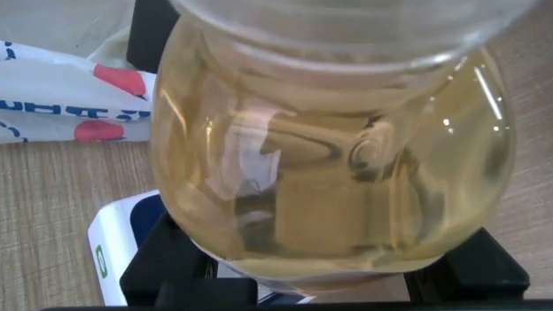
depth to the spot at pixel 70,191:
0.177 m
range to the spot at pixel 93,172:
0.188 m
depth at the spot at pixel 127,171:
0.200 m
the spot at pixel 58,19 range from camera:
0.218 m
